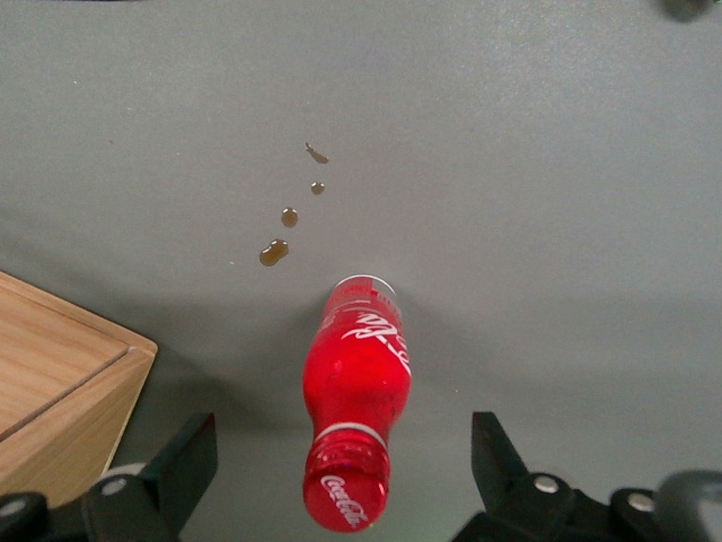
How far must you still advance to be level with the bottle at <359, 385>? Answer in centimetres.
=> 2.4
